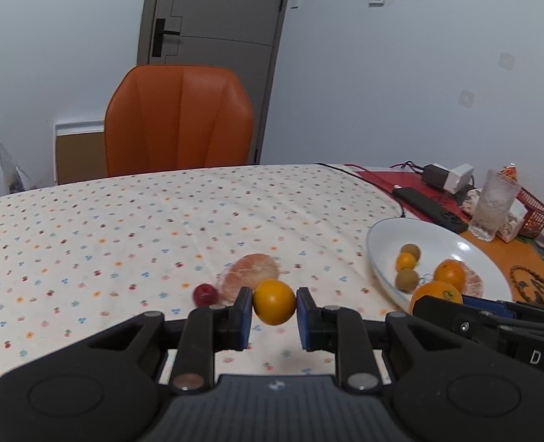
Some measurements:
point <104, 386>-point <79, 189> closer to camera ... point <104, 386>
point <234, 278> camera range ... 27 centimeters
closer one (point <69, 229>, point <447, 143>) ... point <69, 229>
Distance (point <41, 193>, point <79, 189>) ... 7 centimeters
distance camera to point <41, 193> ... 36 centimeters
camera depth of point <161, 272> ... 28 centimeters
